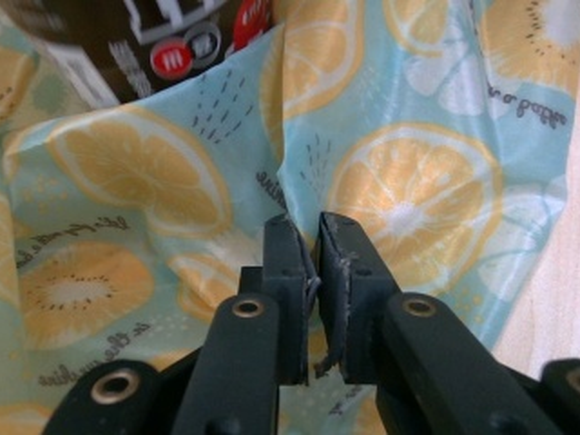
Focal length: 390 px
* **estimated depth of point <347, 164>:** 130 millimeters.
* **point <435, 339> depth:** 61 millimeters.
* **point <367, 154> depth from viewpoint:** 135 millimeters.
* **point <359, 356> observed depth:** 80 millimeters.
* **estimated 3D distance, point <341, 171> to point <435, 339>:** 76 millimeters.
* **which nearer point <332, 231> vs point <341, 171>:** Point <332, 231>.
